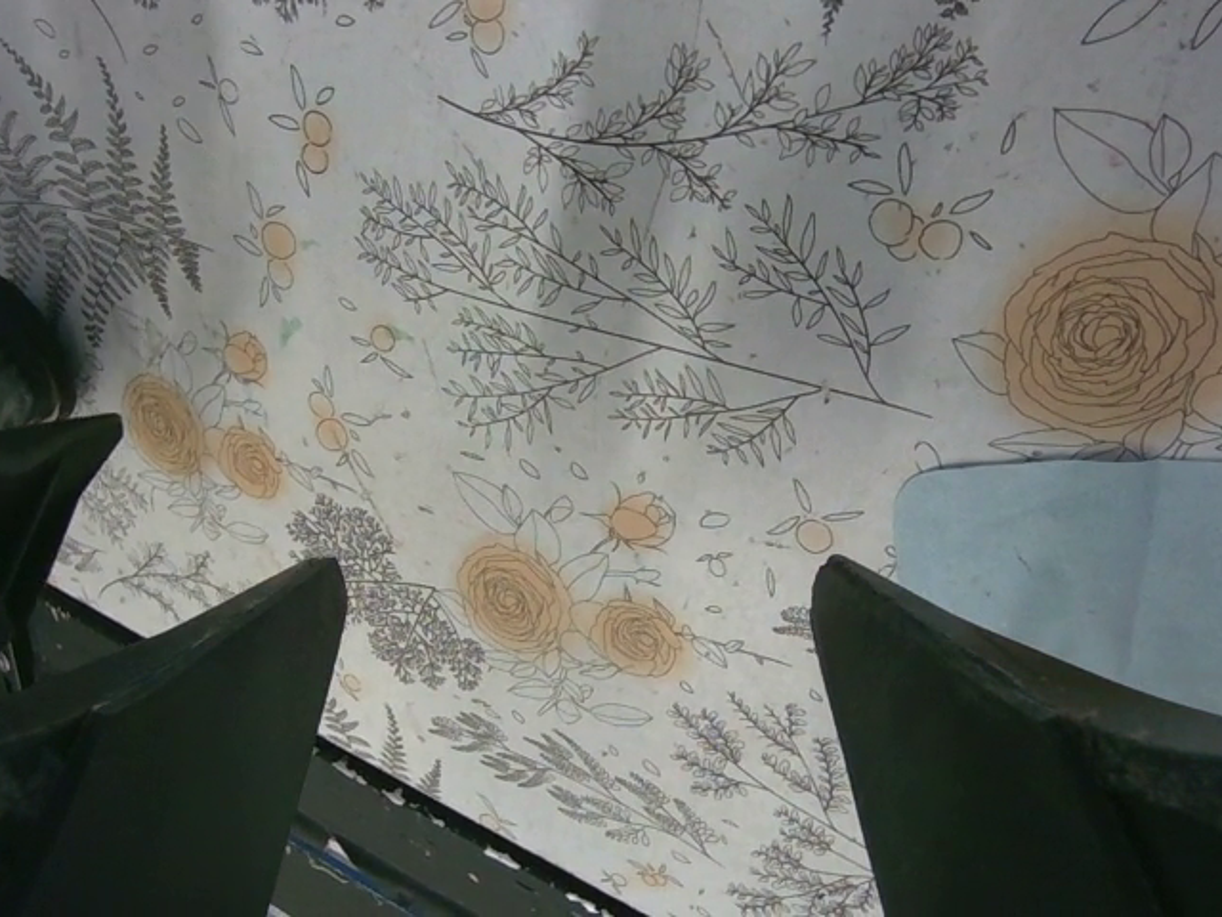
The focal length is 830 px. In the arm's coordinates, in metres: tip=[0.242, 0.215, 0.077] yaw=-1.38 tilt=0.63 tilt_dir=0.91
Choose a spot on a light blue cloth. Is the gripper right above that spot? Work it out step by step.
Light blue cloth: pixel (1175, 574)
Where the gripper would land: (699, 434)
Gap right in the image ≈ 0.106 m
Gap up in the image ≈ -0.014 m
Image right, in the arm's axes = (cos(yaw), sin(yaw)) = (cos(-1.38), sin(-1.38)) = (0.190, -0.982)
Image up, in the arm's axes = (-sin(yaw), cos(yaw)) = (0.982, 0.190)
Move = gap right × image right + gap up × image up = 0.106 × (0.190, -0.982) + (-0.014) × (0.982, 0.190) = (0.006, -0.107) m
Goal = tip + move = (0.242, 0.215) + (0.006, -0.107) = (0.248, 0.108) m
Distance to move = √(0.006² + (-0.107)²) = 0.107 m
Lined up (within 0.02 m)? 0.107 ≥ 0.02, so no
